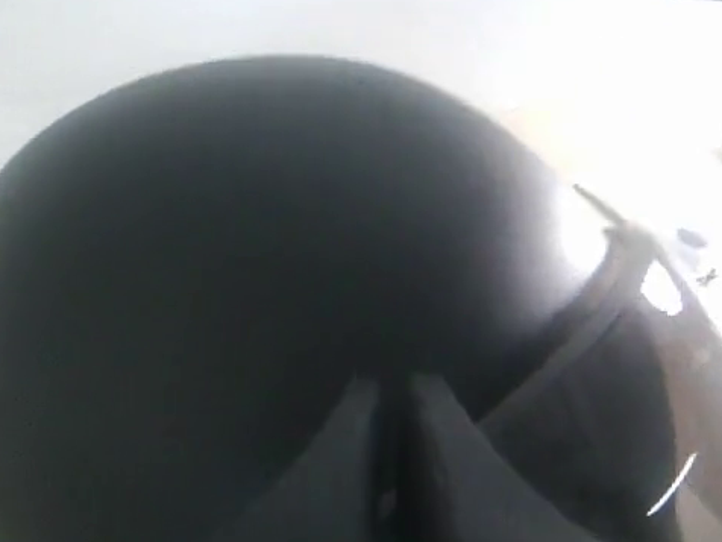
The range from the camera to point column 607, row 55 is 108.6 cm.
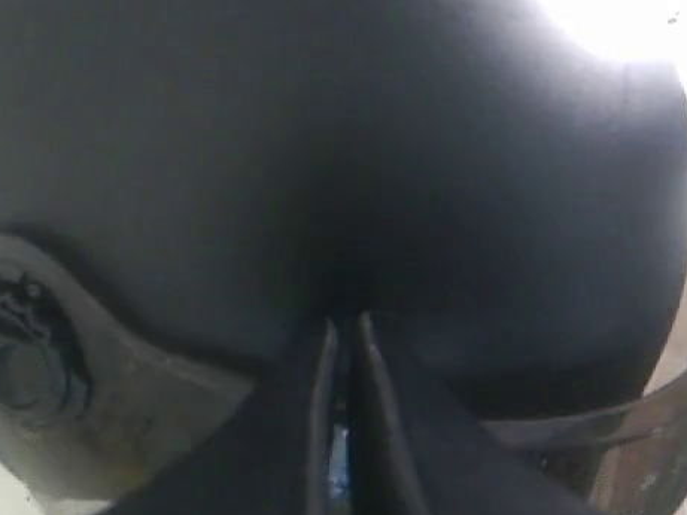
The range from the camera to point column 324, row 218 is 12.4 cm.
